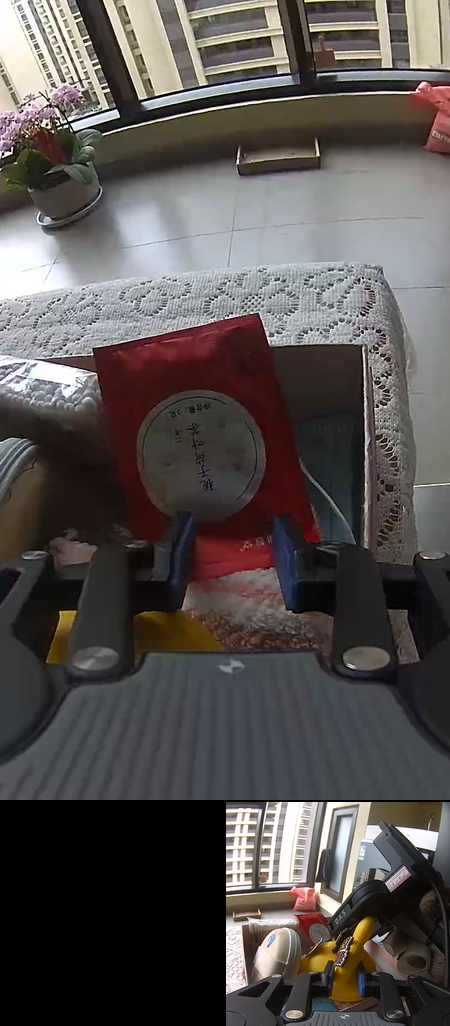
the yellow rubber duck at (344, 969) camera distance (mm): 122
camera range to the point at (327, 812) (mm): 1703
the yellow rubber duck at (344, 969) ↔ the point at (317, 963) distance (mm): 62
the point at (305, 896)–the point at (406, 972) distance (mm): 1786
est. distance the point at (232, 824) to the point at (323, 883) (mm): 1214
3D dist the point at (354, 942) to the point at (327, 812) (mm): 1969
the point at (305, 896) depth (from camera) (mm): 1883
